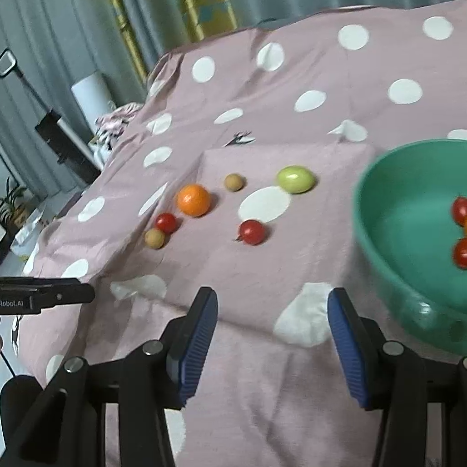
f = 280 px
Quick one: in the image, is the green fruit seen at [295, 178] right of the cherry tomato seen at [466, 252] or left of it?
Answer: Left
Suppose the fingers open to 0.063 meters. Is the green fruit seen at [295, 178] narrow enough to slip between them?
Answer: Yes
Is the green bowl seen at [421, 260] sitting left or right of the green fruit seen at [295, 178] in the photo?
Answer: Right
